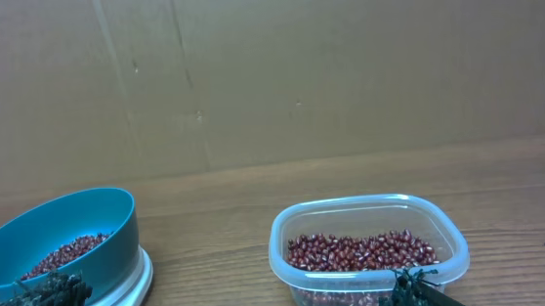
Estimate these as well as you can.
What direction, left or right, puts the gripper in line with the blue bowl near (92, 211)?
left

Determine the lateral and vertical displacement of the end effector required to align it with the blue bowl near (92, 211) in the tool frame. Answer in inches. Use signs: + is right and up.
[-7.5, -5.6]

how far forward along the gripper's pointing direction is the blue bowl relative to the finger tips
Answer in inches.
11.0

